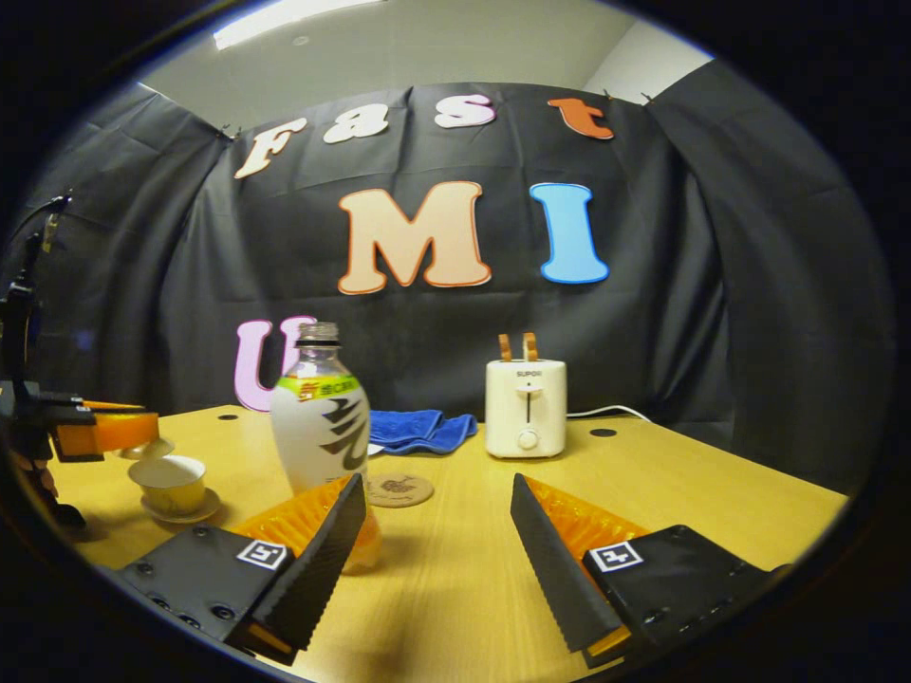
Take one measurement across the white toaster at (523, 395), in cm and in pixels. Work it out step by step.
Physical size ~ 12.0 cm
Endpoints: (485, 395), (567, 395)
Size in the image = 567 - 485 = 82 px
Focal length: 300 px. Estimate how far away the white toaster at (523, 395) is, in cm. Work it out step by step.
Depth = focal length * physical size / size in the image = 300 * 12.0 / 82 = 43.9 cm
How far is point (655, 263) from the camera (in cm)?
58.5
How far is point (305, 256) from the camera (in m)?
0.712
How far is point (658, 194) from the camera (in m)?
0.565
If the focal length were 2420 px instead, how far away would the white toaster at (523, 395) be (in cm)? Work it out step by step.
Depth = focal length * physical size / size in the image = 2420 * 12.0 / 82 = 354.1 cm
